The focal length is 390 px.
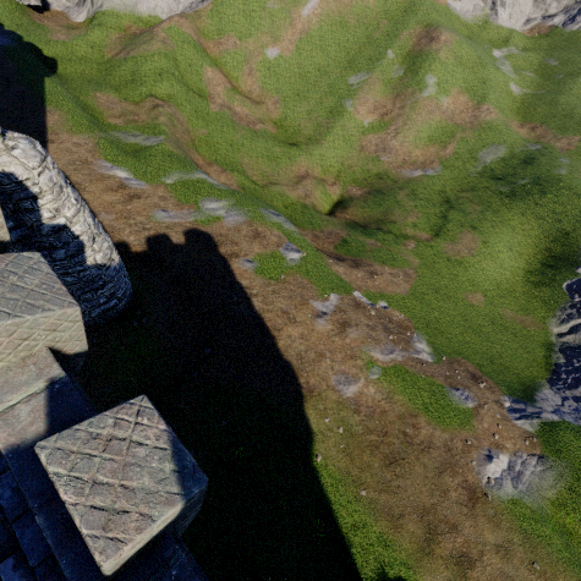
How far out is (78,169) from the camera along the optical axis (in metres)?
26.5

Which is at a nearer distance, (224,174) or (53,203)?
(53,203)

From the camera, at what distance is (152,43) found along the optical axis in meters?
38.9

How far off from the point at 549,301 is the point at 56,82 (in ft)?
155

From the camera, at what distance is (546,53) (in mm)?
55691

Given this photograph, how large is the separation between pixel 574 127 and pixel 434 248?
92.8 ft

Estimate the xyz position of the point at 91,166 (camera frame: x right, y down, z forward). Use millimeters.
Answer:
(-14387, -8959, 26995)

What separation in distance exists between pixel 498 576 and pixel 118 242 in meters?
24.1

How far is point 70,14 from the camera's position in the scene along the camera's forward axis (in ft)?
141

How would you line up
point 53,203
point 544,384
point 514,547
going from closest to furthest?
point 53,203
point 514,547
point 544,384

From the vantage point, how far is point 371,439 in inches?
775

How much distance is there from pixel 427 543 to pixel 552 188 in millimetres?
36714

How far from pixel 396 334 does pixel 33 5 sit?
50883 millimetres

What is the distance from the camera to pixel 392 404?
21.3 metres

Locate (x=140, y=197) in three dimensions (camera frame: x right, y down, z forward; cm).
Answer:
(-1053, -656, 2649)

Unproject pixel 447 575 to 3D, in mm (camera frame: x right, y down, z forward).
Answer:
(5914, 10700, 16291)

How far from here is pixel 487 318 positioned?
32048 mm

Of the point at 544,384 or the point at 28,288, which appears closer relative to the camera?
the point at 28,288

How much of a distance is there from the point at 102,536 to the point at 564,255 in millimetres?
42726

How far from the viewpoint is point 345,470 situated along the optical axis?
1826 centimetres

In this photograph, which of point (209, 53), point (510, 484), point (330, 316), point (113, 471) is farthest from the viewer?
point (209, 53)

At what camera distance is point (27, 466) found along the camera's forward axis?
471 centimetres

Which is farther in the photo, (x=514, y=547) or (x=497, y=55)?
(x=497, y=55)
